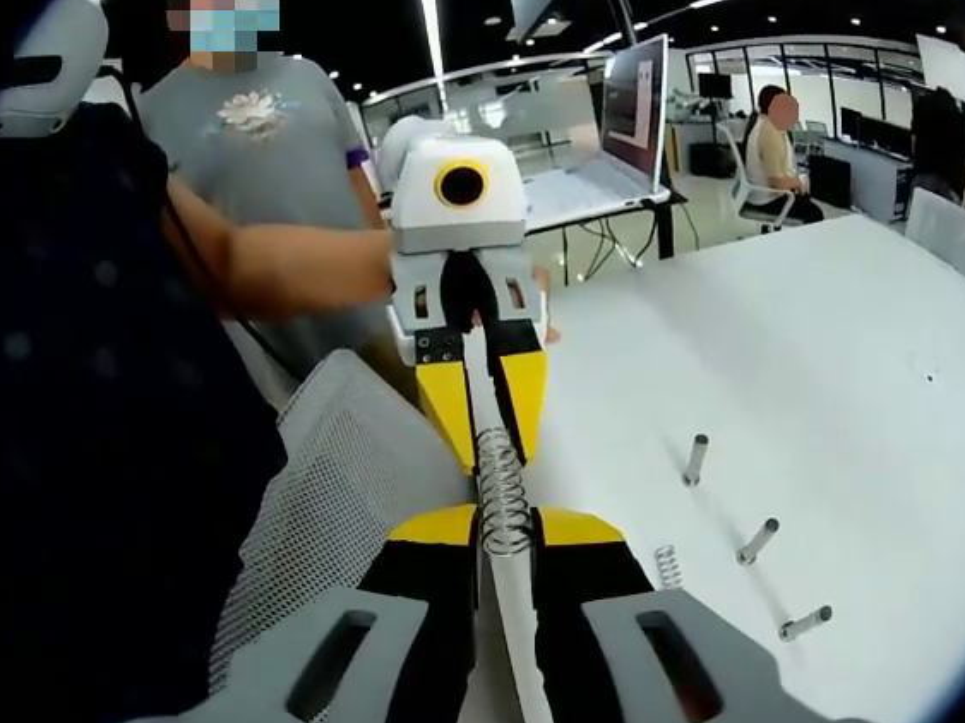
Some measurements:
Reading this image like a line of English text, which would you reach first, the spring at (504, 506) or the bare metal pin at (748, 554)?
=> the spring
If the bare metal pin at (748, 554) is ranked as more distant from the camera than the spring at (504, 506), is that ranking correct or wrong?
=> correct
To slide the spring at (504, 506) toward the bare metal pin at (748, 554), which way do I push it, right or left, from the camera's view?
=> right
